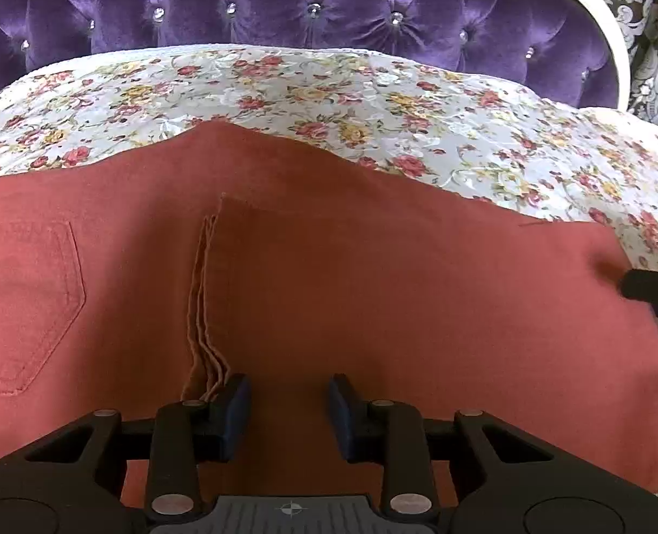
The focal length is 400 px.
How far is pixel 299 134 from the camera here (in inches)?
11.32

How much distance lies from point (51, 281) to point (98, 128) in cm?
17.8

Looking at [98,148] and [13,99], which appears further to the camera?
[13,99]

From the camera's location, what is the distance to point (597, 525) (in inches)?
1.82

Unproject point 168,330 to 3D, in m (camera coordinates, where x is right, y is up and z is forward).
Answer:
(-0.067, -0.026, 0.156)

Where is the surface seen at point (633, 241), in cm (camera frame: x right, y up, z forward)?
(25.9, 2.6, 26.8)

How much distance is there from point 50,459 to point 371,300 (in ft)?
0.467

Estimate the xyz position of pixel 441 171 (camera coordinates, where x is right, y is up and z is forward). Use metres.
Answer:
(0.082, 0.069, 0.278)

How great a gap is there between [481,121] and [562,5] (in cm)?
28.0

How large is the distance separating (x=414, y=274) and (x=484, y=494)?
13.9 cm

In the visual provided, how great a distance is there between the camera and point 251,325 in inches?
6.35

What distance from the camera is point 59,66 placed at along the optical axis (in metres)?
0.372

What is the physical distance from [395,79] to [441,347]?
0.321m

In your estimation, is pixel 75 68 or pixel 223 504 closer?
pixel 223 504

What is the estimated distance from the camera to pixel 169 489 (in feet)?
0.195

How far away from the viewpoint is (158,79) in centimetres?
34.8

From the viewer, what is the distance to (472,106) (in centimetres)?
37.5

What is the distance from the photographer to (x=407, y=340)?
0.169 m

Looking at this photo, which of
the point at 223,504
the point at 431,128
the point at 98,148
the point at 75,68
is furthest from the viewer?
the point at 75,68

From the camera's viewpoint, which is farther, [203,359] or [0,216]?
[0,216]

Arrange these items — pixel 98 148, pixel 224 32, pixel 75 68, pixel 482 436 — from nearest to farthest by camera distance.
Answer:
pixel 482 436 → pixel 98 148 → pixel 75 68 → pixel 224 32

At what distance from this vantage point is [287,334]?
161 millimetres

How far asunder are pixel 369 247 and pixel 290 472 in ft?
0.374
